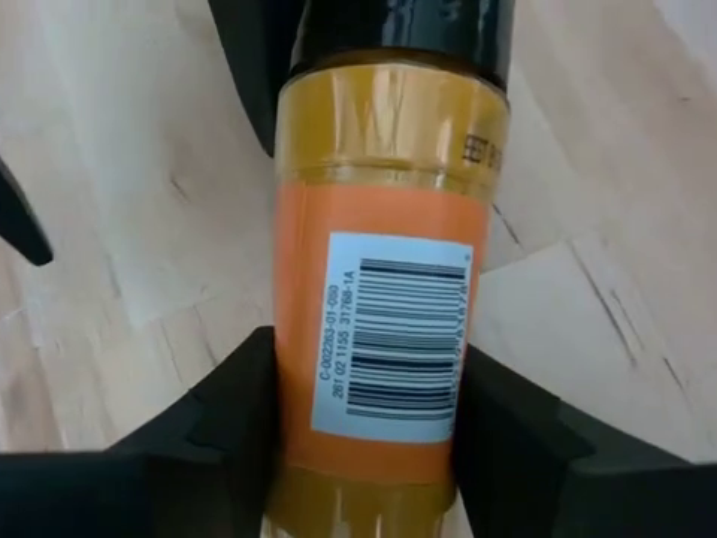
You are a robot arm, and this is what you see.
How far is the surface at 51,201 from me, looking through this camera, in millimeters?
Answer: Its depth is about 149 millimeters.
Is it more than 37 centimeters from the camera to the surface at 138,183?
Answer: No
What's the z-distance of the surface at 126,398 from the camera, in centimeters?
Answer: The camera is 13.5 centimeters from the surface at 126,398.
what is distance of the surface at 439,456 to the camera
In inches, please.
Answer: It's about 3.3 inches away.
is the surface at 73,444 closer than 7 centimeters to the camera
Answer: No
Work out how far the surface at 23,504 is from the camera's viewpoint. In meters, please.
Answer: 0.033 meters, roughly.
